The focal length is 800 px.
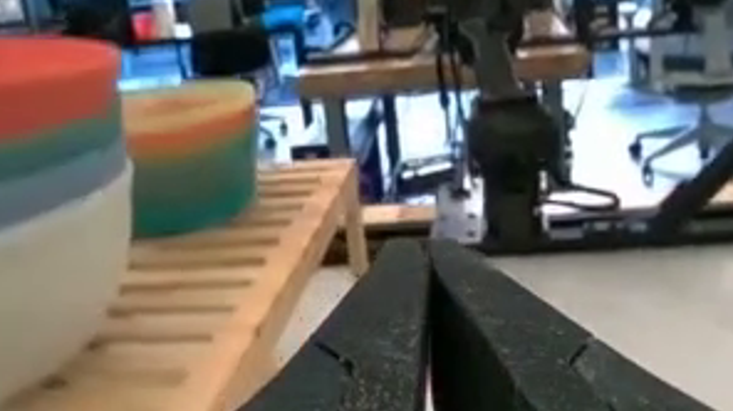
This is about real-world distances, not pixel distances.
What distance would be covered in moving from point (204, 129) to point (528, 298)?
36.9 centimetres

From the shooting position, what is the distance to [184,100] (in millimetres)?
491

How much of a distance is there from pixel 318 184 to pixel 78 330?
9.79 inches

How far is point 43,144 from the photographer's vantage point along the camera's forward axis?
0.249 metres

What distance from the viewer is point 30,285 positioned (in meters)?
0.258

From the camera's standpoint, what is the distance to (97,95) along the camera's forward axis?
27.2 cm

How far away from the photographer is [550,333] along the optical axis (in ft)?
0.257

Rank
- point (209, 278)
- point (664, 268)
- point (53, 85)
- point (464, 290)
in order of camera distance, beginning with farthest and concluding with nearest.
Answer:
point (664, 268), point (209, 278), point (53, 85), point (464, 290)

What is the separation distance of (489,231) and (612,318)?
18.2 cm

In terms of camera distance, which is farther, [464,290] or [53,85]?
[53,85]

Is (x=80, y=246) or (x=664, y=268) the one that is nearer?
(x=80, y=246)

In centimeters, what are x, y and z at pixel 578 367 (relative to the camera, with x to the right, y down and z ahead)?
(1.8, 1.4, 7.1)

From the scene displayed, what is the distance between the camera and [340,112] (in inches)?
87.03

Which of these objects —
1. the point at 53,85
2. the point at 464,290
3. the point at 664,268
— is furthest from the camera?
the point at 664,268

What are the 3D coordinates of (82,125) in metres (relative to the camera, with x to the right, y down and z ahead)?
(-0.095, -0.027, 0.265)

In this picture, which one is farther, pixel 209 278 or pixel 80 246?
pixel 209 278

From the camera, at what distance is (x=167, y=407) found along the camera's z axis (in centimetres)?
28.0

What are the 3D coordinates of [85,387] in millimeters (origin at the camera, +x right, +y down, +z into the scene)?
(-104, 67, 300)

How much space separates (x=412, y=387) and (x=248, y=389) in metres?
0.256

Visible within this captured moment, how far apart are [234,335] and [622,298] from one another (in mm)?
457

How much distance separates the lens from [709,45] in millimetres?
3411

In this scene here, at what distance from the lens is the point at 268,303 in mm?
354

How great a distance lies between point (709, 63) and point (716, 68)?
0.123 feet
